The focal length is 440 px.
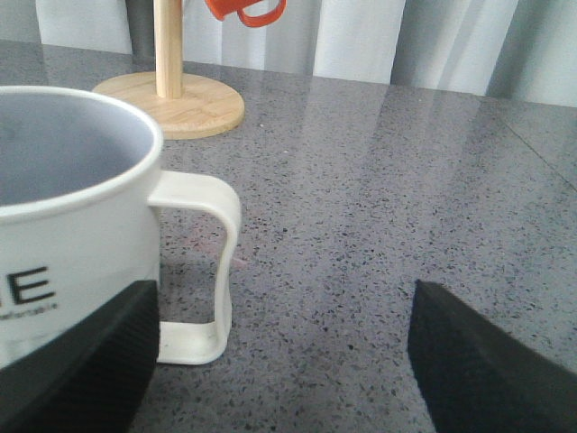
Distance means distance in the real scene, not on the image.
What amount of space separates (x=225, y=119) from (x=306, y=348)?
0.760 ft

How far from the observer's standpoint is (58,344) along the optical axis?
0.081 m

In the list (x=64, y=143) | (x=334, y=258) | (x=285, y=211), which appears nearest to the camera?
(x=64, y=143)

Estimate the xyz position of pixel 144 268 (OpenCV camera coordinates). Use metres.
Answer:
(-0.045, 0.020, 0.142)

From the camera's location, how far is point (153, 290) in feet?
0.354

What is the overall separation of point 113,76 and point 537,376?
0.468 meters

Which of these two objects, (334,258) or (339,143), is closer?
(334,258)

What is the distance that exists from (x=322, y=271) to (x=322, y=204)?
0.068 meters

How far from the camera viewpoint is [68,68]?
0.457 m

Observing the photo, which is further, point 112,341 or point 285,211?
point 285,211

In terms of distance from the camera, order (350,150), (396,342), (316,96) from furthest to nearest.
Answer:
(316,96) > (350,150) > (396,342)

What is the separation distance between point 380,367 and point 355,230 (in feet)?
0.332

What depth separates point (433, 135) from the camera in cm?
42.5

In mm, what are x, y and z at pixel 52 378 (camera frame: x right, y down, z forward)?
(-36, 27, 69)

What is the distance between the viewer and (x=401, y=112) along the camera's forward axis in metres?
0.467

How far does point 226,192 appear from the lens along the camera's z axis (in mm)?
143

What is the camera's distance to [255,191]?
302 mm

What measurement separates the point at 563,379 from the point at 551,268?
0.756ft

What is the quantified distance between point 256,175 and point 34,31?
0.389 metres

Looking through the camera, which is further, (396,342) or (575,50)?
(575,50)

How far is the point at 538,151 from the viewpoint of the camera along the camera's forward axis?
0.425m

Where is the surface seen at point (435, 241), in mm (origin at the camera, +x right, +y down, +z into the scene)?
(94, 22, 280)

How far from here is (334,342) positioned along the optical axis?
203mm
